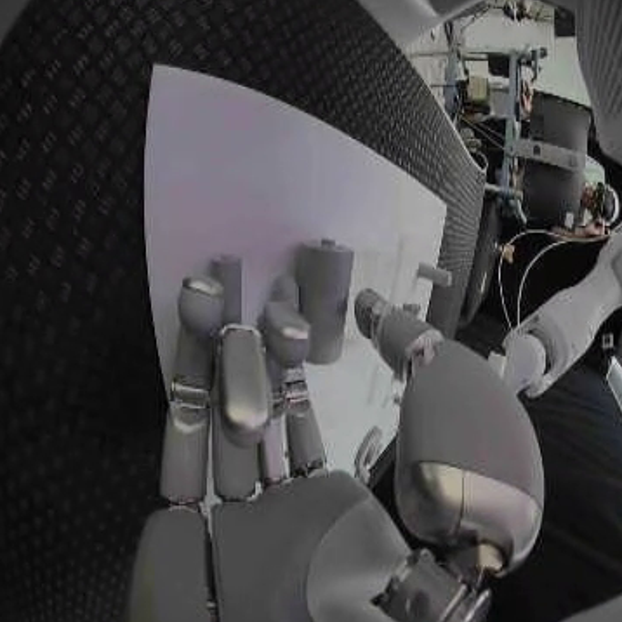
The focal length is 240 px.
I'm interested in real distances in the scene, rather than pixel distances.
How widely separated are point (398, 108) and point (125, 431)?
28.5cm

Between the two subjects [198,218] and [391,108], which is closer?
[198,218]

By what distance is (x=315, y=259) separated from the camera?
0.431 ft

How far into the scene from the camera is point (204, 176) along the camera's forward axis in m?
0.10

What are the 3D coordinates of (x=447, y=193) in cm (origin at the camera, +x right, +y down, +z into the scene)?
(21.5, -15.6, 32.2)

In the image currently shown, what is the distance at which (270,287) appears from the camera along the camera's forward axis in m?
0.14

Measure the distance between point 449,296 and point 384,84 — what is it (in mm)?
423

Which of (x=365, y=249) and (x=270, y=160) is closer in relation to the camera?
(x=270, y=160)

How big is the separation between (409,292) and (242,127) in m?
0.24

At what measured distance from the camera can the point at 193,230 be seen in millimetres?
101

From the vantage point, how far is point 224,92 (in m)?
0.09

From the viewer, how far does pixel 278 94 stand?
0.360ft

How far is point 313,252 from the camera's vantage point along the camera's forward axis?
0.430 ft

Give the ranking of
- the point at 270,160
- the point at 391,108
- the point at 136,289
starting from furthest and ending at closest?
the point at 391,108 → the point at 270,160 → the point at 136,289

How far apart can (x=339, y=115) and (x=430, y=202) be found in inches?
7.49

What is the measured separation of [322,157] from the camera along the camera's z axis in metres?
0.14

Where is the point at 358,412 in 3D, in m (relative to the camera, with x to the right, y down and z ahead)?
(0.058, 0.100, 0.272)

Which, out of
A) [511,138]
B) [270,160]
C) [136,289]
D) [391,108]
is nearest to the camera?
[136,289]

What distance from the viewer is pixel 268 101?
0.352 ft

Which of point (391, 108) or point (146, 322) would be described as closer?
point (146, 322)

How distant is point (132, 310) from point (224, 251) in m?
0.05

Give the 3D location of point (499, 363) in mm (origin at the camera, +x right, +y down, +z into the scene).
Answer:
(314, 65, 308)

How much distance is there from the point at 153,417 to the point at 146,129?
11.2cm
